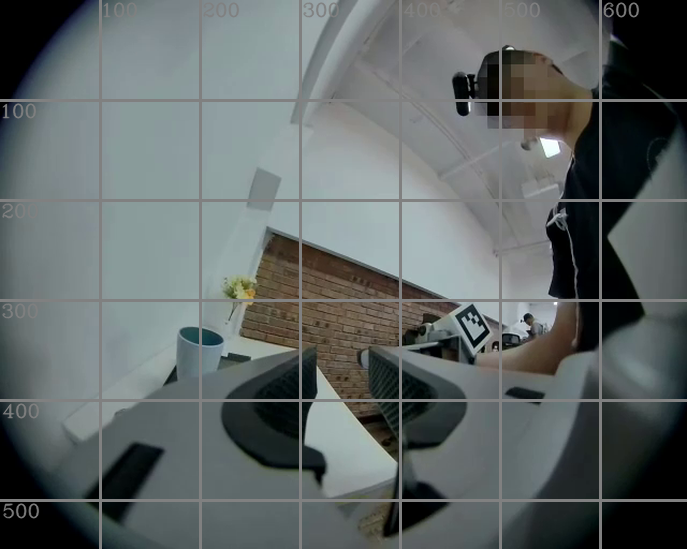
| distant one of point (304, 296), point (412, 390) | point (304, 296) |
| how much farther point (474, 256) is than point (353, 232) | 32.9 inches |
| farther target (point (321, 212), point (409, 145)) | point (409, 145) |
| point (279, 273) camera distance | 39.3 inches |
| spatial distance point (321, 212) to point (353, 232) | 10.1 inches |
